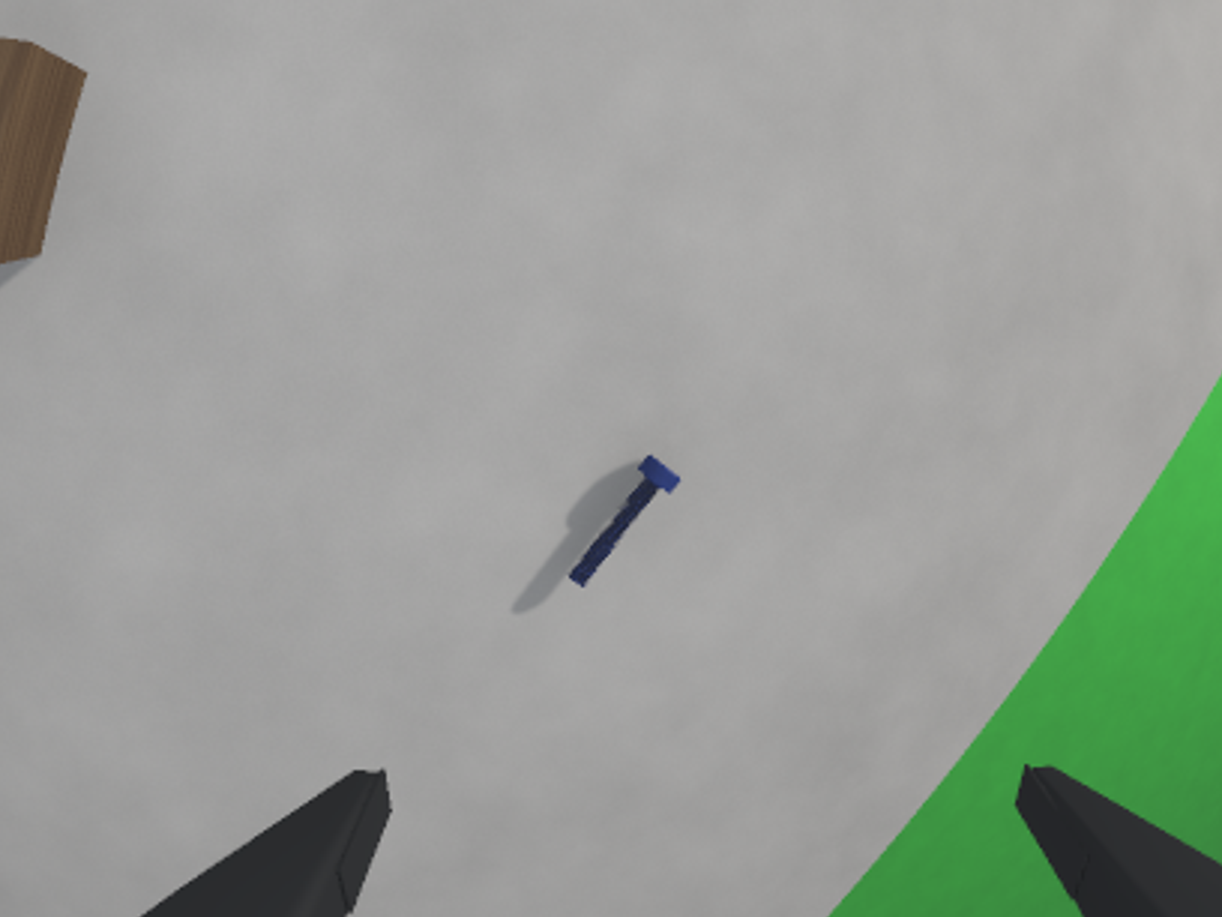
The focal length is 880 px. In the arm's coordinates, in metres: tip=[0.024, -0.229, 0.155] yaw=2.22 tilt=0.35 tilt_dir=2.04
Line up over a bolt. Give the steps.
Bolt: pixel (624, 516)
Where the gripper would land: (504, 487)
Offset right in the picture ~ 0.032 m
Offset up in the picture ~ -0.009 m
Picture right, in the arm's axes = (cos(yaw), sin(yaw)) = (cos(2.22), sin(2.22)) = (-0.605, 0.797)
Picture up, in the arm's axes = (-sin(yaw), cos(yaw)) = (-0.797, -0.605)
Move = offset right * picture right + offset up * picture up = 0.032 * (-0.605, 0.797) + (-0.009) * (-0.797, -0.605) = (-0.012, 0.031) m
Target = tip + move = (0.024, -0.229) + (-0.012, 0.031) = (0.012, -0.198) m
Length of the move = sqrt((-0.012)**2 + 0.031**2) = 0.033 m
Lined up already (within 0.02 m)? 0.033 >= 0.02, so no
